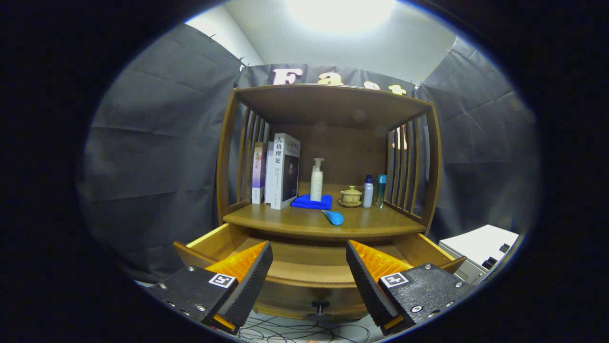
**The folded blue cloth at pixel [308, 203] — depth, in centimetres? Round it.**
~52 centimetres.

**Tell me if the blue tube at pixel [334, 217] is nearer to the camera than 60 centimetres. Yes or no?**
Yes.

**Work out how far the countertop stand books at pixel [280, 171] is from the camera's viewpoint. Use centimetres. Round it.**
~46 centimetres.

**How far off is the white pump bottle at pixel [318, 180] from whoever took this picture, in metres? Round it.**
~0.56 metres.

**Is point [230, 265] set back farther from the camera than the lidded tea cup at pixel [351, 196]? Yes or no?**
No.

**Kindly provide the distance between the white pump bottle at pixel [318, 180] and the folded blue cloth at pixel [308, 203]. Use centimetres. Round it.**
~10 centimetres.

